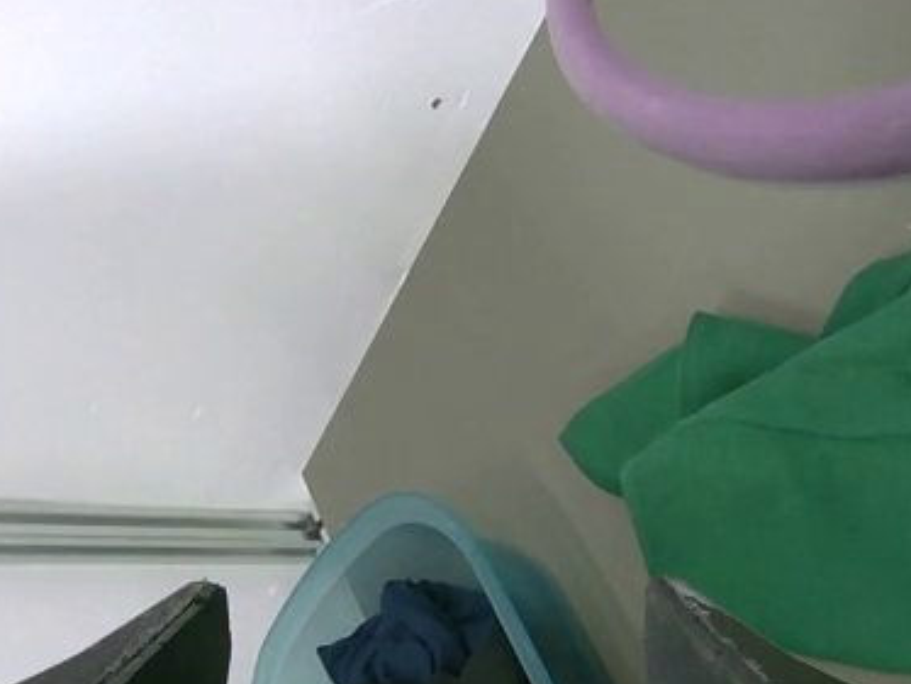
sideways offset the blue cloth seen at [427, 631] vs gripper
left: 0.1 inches
How far forward is the blue cloth seen at [427, 631], measured from the fingertips along where the gripper points?
a. 7.2 inches
b. 4.5 inches
c. 19.0 inches
d. 11.7 inches
a
